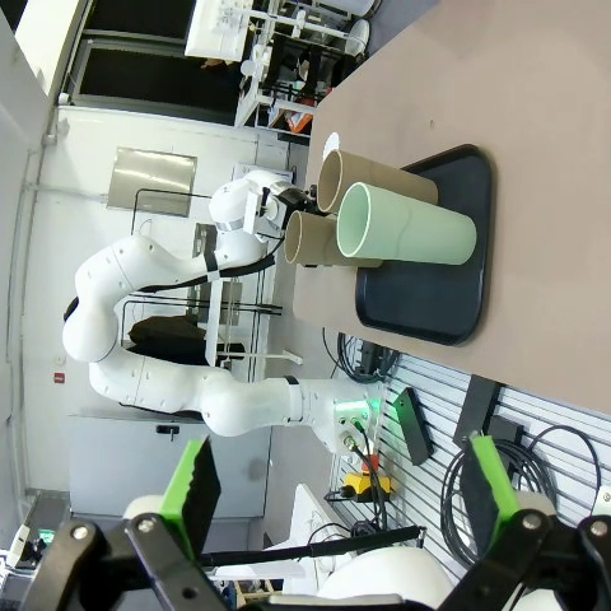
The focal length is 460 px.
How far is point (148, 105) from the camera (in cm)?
412.6
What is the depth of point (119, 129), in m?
3.977
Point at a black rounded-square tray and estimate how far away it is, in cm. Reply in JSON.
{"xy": [432, 302], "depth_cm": 62.6}
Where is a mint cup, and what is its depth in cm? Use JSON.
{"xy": [383, 223], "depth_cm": 48.1}
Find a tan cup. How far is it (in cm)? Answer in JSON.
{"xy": [344, 168], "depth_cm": 55.6}
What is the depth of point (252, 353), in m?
4.155
